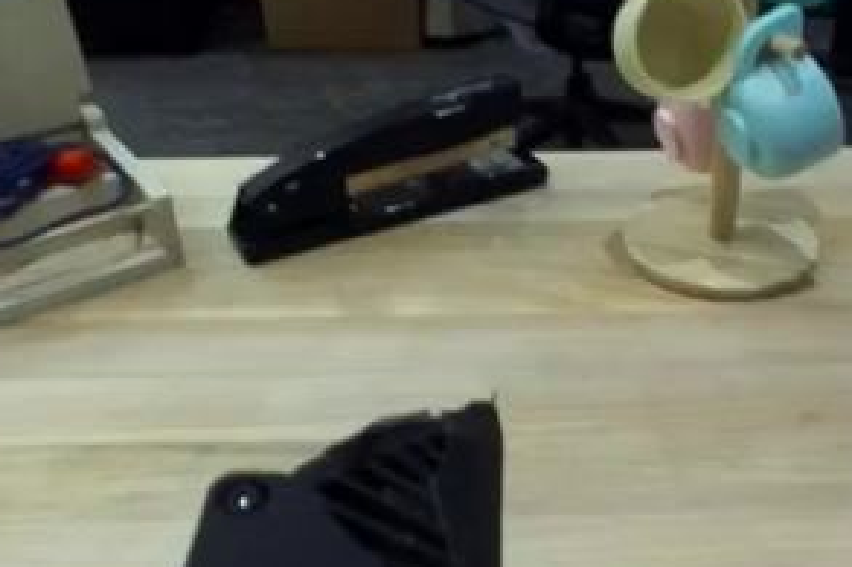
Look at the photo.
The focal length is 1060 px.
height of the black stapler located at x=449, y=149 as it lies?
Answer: As it sits, the black stapler located at x=449, y=149 is 0.056 meters tall.
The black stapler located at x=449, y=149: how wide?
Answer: The width across the black stapler located at x=449, y=149 works out to 0.056 meters.
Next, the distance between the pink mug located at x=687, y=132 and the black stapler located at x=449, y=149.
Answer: Measured point to point, the pink mug located at x=687, y=132 and the black stapler located at x=449, y=149 are 0.138 meters apart.
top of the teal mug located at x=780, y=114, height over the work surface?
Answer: Measured up from the work surface, the highest point of the teal mug located at x=780, y=114 is at 0.133 meters.
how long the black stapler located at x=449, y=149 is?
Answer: The estimated length of the black stapler located at x=449, y=149 is 0.162 meters.
